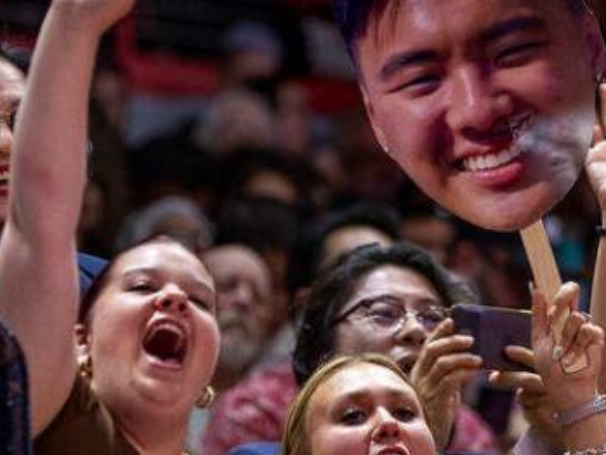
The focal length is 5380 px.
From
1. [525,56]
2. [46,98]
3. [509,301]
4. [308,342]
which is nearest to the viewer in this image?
[46,98]

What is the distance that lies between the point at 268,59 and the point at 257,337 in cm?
615

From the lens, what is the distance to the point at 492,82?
748 cm

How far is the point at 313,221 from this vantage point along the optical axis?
42.8ft

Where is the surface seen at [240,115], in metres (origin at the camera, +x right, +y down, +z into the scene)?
(-0.20, -0.35, 16.87)

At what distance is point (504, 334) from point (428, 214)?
19.4 feet

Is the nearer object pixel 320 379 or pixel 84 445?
pixel 84 445

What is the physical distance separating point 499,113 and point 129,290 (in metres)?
0.69

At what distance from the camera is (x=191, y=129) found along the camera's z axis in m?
17.2

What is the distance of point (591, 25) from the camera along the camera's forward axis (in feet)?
25.1

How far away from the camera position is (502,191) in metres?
7.49

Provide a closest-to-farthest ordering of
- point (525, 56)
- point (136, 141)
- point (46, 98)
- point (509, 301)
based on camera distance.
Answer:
point (46, 98)
point (525, 56)
point (509, 301)
point (136, 141)

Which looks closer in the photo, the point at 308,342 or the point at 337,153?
the point at 308,342

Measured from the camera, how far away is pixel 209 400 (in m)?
7.32

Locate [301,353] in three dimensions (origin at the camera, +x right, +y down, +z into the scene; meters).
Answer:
(0.00, 0.23, 9.64)

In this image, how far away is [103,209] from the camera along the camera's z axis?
12.9 metres

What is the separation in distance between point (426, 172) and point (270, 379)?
9.15 ft

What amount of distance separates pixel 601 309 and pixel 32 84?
5.74 feet

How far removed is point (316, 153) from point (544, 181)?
10.5 meters

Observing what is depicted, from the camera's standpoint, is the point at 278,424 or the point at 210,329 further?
the point at 278,424

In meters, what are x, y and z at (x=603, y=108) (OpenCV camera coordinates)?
(0.45, -0.18, 8.06)

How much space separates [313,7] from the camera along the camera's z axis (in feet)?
62.8

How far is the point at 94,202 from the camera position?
12612 mm
